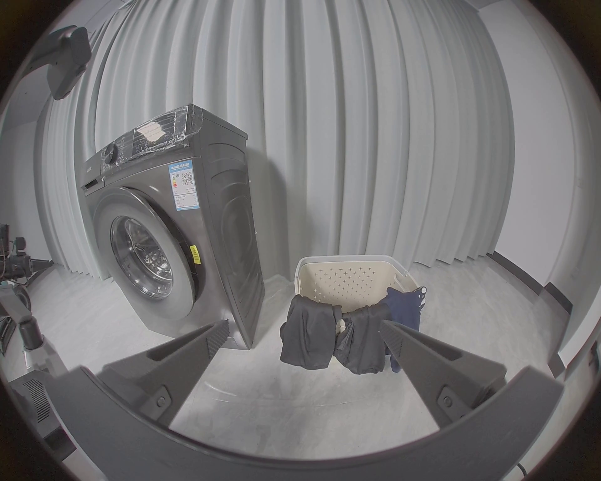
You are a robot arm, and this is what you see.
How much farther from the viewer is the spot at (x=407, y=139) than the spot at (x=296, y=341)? ~0.332 m
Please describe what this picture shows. A wide-angle view past two gripper fingers shows a dark front-loading washing machine beside a light-coloured laundry basket with dark garments draped over its edge, in front of a pale curtain.
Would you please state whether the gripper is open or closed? The gripper is open.
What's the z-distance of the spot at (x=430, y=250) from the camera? ~0.997 m
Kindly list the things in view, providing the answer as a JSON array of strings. ["washing machine", "laundry basket", "dark garments", "navy blue garment", "curtain", "gripper fingers", "floor", "wall"]
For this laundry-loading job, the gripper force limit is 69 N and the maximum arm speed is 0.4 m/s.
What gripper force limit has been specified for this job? 69 N
